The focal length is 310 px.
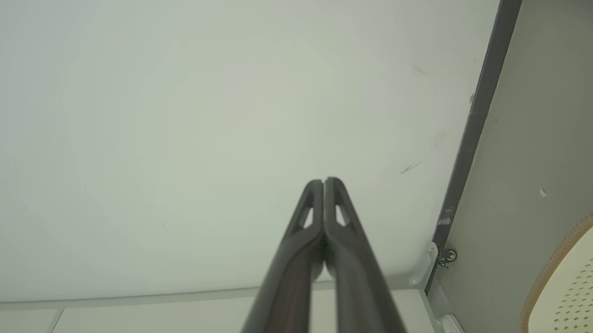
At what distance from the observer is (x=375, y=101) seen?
0.66 metres

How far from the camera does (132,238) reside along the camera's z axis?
2.737 ft

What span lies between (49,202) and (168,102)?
1.377 ft

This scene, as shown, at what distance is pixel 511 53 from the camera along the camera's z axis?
0.60 meters

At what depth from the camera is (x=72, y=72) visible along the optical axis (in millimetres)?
584

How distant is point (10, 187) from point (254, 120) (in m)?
0.59

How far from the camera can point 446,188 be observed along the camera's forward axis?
812mm

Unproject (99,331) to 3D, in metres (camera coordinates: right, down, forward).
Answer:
(-0.554, 0.465, 0.857)

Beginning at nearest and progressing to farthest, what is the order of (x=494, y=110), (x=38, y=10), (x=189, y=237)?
(x=38, y=10), (x=494, y=110), (x=189, y=237)

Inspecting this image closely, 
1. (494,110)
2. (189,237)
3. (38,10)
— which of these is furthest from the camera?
(189,237)

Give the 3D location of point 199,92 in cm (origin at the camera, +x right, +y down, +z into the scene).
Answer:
(-19.2, -14.7, 62.4)

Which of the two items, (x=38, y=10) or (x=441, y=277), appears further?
(x=441, y=277)

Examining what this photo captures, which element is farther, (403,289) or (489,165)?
(403,289)

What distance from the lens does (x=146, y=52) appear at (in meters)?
0.57

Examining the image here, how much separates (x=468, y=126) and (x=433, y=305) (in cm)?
58.0

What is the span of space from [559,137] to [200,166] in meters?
0.71

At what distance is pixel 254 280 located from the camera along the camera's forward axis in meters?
0.96

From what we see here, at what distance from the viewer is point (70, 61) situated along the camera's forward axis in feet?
1.88

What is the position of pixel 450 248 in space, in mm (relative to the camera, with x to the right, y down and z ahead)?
(449, 240, 869)

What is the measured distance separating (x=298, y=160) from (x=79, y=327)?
0.80 m

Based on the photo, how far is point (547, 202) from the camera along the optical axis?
1.753 feet

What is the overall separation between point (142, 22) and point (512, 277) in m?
0.89

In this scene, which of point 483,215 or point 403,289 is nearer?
point 483,215
